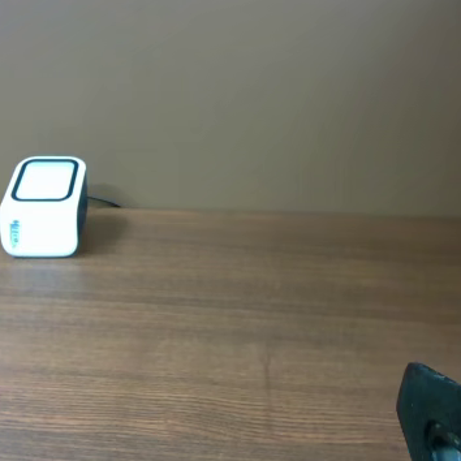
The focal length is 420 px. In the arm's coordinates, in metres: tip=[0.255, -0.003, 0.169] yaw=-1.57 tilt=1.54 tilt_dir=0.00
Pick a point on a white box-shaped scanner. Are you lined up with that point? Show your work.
White box-shaped scanner: pixel (44, 201)
Going straight down, the gripper lands: below the image
Gap right in the image ≈ -0.175 m
Gap up in the image ≈ 0.382 m
Image right, in the arm's axes = (cos(yaw), sin(yaw)) = (cos(-1.57), sin(-1.57)) = (0.001, -1.000)
Image up, in the arm's axes = (-sin(yaw), cos(yaw)) = (1.000, 0.001)
Move = gap right × image right + gap up × image up = -0.175 × (0.001, -1.000) + 0.382 × (1.000, 0.001) = (0.382, 0.175) m
Goal = tip + move = (0.255, -0.003) + (0.382, 0.175) = (0.637, 0.172) m
Length of the move = √(0.382² + 0.175²) = 0.420 m
Lined up (within 0.02 m)? 0.420 ≥ 0.02, so no
